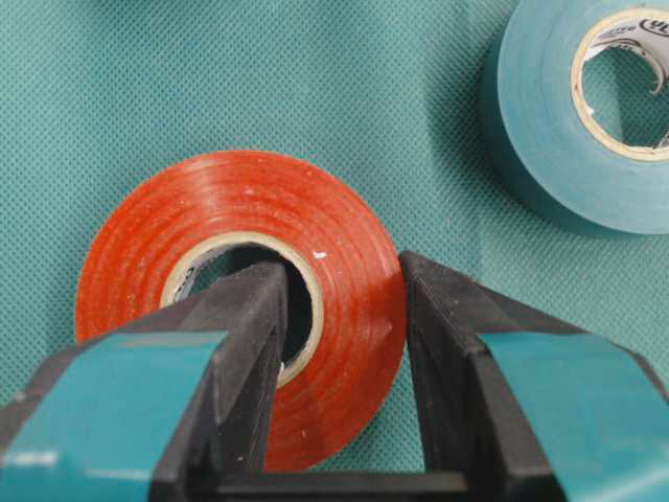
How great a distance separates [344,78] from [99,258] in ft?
0.245

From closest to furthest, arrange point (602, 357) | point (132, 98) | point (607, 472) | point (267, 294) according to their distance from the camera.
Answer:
point (607, 472) → point (602, 357) → point (267, 294) → point (132, 98)

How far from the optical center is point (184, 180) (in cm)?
14.7

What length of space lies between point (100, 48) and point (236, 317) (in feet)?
0.295

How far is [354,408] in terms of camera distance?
0.145 meters

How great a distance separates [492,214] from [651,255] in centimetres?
4.3

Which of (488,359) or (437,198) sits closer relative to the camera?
(488,359)

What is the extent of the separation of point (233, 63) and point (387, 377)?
86 millimetres

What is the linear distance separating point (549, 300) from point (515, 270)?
0.011 m

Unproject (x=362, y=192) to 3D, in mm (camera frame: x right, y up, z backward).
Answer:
(10, 13, -168)

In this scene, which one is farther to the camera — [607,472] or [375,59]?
[375,59]

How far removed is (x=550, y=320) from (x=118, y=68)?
0.392ft

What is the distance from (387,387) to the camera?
0.478 ft

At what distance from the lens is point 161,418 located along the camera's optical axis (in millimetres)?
74

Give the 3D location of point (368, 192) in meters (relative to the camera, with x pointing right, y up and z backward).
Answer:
(0.011, 0.013, -0.168)

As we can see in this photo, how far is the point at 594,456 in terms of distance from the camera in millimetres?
72

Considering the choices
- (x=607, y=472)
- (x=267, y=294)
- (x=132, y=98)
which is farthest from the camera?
(x=132, y=98)

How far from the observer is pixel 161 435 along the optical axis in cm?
7.2

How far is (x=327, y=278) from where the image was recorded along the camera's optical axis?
0.147 m

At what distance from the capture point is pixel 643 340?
16.9 centimetres

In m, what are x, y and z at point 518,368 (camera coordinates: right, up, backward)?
(0.027, -0.017, -0.091)

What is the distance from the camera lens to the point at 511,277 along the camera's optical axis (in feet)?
0.553

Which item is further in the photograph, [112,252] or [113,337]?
[112,252]
